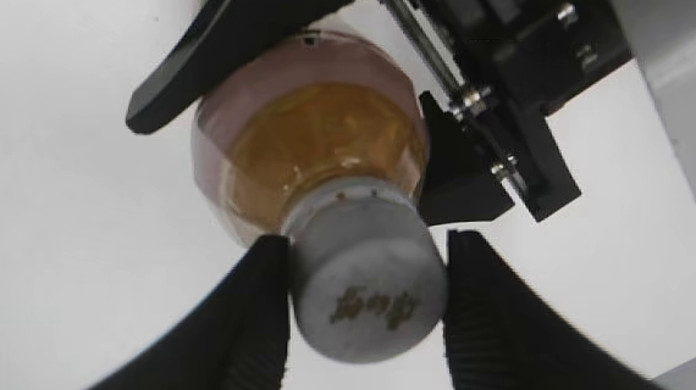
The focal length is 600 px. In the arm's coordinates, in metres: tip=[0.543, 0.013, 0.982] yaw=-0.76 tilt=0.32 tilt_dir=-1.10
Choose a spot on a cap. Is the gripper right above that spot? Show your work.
Cap: pixel (373, 295)
Going straight down, the gripper lands at: (370, 281)
Gap right in the picture ~ -0.004 m
Gap up in the picture ~ 0.009 m, ignoring height (the point only appears below the landing spot because of the viewpoint)
Picture right, in the arm's axes = (cos(yaw), sin(yaw)) = (cos(-0.76), sin(-0.76)) = (0.725, -0.689)
Picture up, in the arm's axes = (-sin(yaw), cos(yaw)) = (0.689, 0.725)
Move = gap right * picture right + gap up * picture up = -0.004 * (0.725, -0.689) + 0.009 * (0.689, 0.725) = (0.003, 0.009) m
Target = tip + move = (0.543, 0.013) + (0.003, 0.009) = (0.546, 0.022) m
Distance to move = sqrt(0.003**2 + 0.009**2) = 0.009 m
Lined up (within 0.02 m)? 0.009 < 0.02, so yes
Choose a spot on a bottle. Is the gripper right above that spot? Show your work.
Bottle: pixel (314, 148)
Going straight down, the gripper lands at: (370, 281)
Gap right in the picture ~ -0.004 m
Gap up in the picture ~ 0.018 m
Picture right, in the arm's axes = (cos(yaw), sin(yaw)) = (cos(-0.76), sin(-0.76)) = (0.725, -0.689)
Picture up, in the arm's axes = (-sin(yaw), cos(yaw)) = (0.689, 0.725)
Move = gap right * picture right + gap up * picture up = -0.004 * (0.725, -0.689) + 0.018 * (0.689, 0.725) = (0.010, 0.016) m
Target = tip + move = (0.543, 0.013) + (0.010, 0.016) = (0.553, 0.029) m
Distance to move = sqrt(0.010**2 + 0.016**2) = 0.019 m
Lined up (within 0.02 m)? 0.019 < 0.02, so yes
